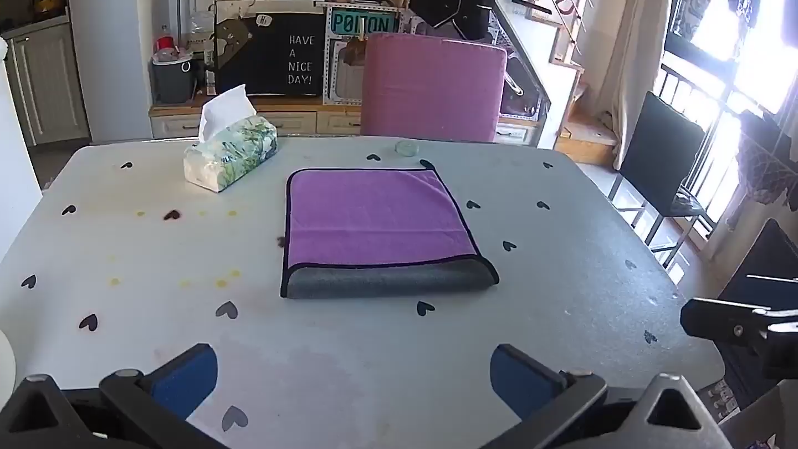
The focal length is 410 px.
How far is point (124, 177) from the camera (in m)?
0.714
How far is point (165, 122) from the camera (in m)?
2.176
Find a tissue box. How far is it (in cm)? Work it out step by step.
Location: (239, 148)
Edges: (218, 131), (243, 176)
Size in pixels = sqrt((243 - 218)^2 + (176 - 131)^2) = 51 px
True size: about 9.2 cm
Distance from the camera = focal length * true size / size in pixels = 410 * 9.2 / 51 = 74.0 cm
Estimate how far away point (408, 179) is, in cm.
76.5
